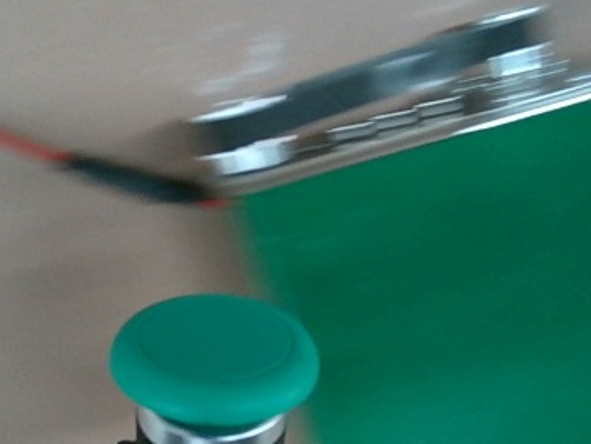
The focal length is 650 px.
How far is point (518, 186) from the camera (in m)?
0.209
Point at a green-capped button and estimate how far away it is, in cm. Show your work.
Location: (204, 359)
Endpoints: (111, 360), (318, 360)
Span in the image = 318 − 111 = 207 px
True span ≈ 3.9 cm
Distance = focal length × true span ÷ span in the image = 650 × 3.9 ÷ 207 = 12.2 cm
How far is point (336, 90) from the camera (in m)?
0.207
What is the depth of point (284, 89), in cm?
26.0
